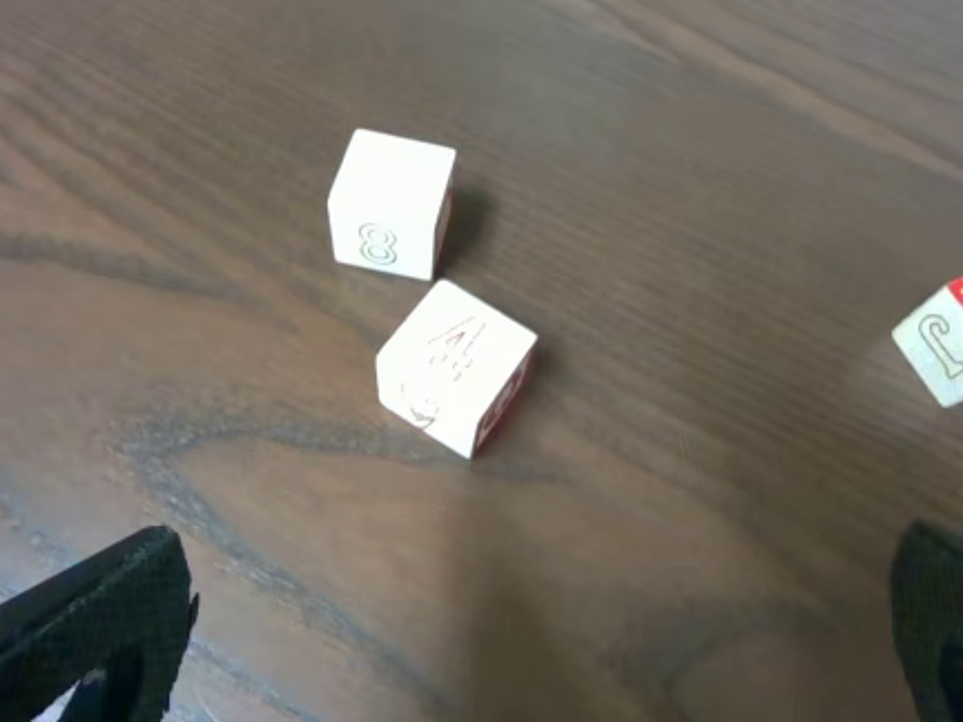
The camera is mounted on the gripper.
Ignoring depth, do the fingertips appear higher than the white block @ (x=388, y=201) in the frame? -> no
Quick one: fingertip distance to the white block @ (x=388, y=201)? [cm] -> roughly 12.7 centimeters
